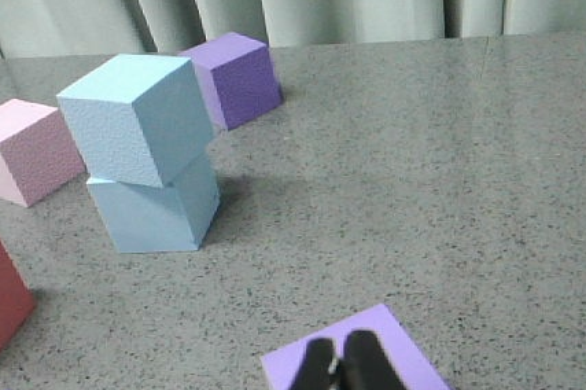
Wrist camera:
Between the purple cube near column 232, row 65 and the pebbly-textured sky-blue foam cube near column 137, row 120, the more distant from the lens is the purple cube.
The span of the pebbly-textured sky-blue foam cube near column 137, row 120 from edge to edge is 0.083 metres.
